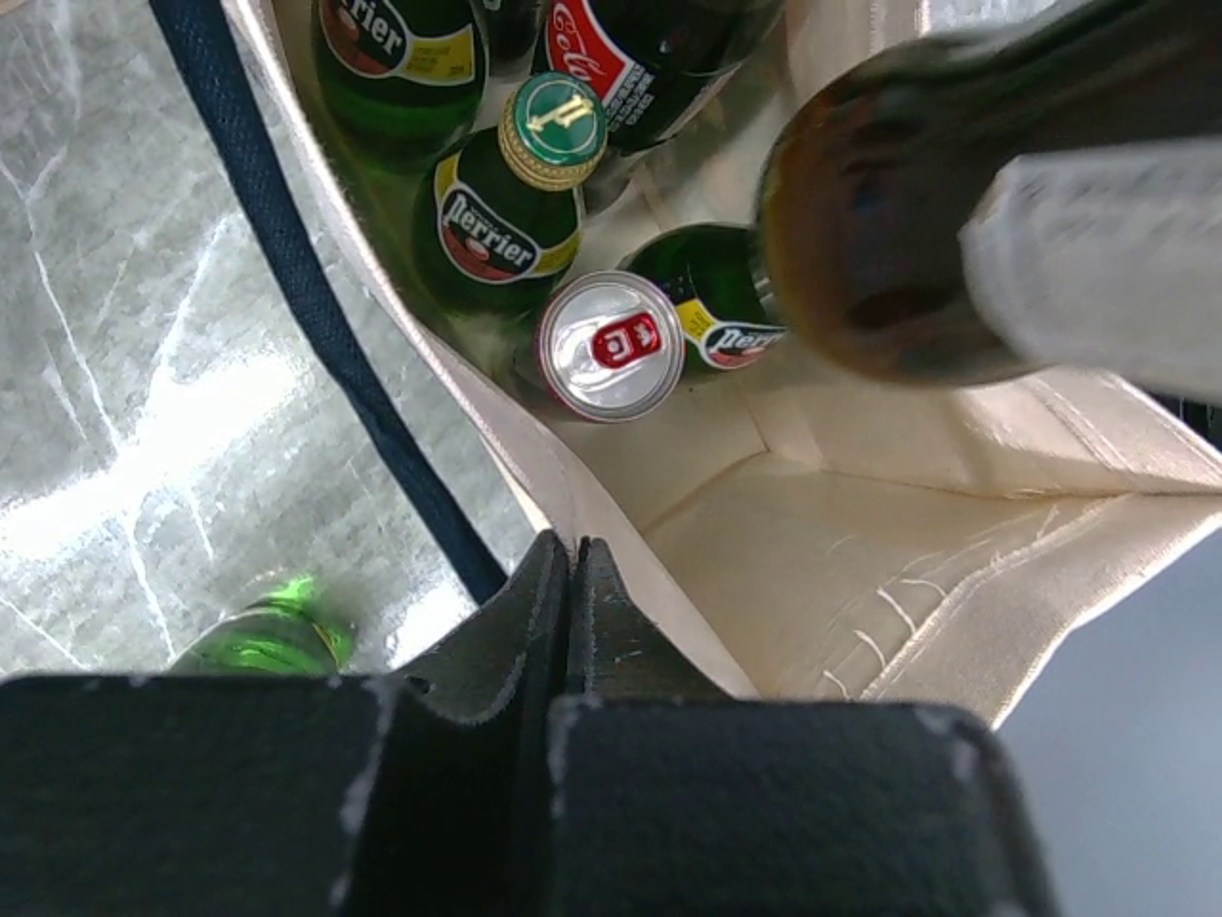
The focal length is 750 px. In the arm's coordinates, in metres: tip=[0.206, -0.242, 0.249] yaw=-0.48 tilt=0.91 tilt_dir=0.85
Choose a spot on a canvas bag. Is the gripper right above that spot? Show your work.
Canvas bag: at (829, 535)
Spot straight below the gripper: (458, 493)
Error right in the picture ~ 0.113 m
Error up in the picture ~ -0.008 m
Picture right, in the arm's axes = (cos(yaw), sin(yaw)) = (cos(-0.48), sin(-0.48)) = (0.887, -0.462)
Picture up, in the arm's axes = (-sin(yaw), cos(yaw)) = (0.462, 0.887)
Move = error right * picture right + error up * picture up = 0.113 * (0.887, -0.462) + (-0.008) * (0.462, 0.887) = (0.097, -0.059) m
Goal = tip + move = (0.206, -0.242) + (0.097, -0.059) = (0.303, -0.301) m
Distance to move = sqrt(0.097**2 + (-0.059)**2) = 0.114 m
Lined up (within 0.02 m)? 0.114 >= 0.02, so no
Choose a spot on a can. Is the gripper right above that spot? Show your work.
Can: at (604, 352)
Spot straight below the gripper: (458, 493)
Error right in the picture ~ 0.035 m
Error up in the picture ~ 0.054 m
Picture right, in the arm's axes = (cos(yaw), sin(yaw)) = (cos(-0.48), sin(-0.48)) = (0.887, -0.462)
Picture up, in the arm's axes = (-sin(yaw), cos(yaw)) = (0.462, 0.887)
Move = error right * picture right + error up * picture up = 0.035 * (0.887, -0.462) + 0.054 * (0.462, 0.887) = (0.056, 0.032) m
Goal = tip + move = (0.206, -0.242) + (0.056, 0.032) = (0.262, -0.210) m
Distance to move = sqrt(0.056**2 + 0.032**2) = 0.064 m
Lined up (within 0.02 m)? 0.064 >= 0.02, so no
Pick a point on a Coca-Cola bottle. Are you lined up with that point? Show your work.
Coca-Cola bottle: at (655, 58)
Spot straight below the gripper: (458, 493)
Error right in the picture ~ 0.036 m
Error up in the picture ~ 0.134 m
Picture right, in the arm's axes = (cos(yaw), sin(yaw)) = (cos(-0.48), sin(-0.48)) = (0.887, -0.462)
Picture up, in the arm's axes = (-sin(yaw), cos(yaw)) = (0.462, 0.887)
Move = error right * picture right + error up * picture up = 0.036 * (0.887, -0.462) + 0.134 * (0.462, 0.887) = (0.094, 0.102) m
Goal = tip + move = (0.206, -0.242) + (0.094, 0.102) = (0.300, -0.140) m
Distance to move = sqrt(0.094**2 + 0.102**2) = 0.139 m
Lined up (within 0.02 m)? 0.139 >= 0.02, so no
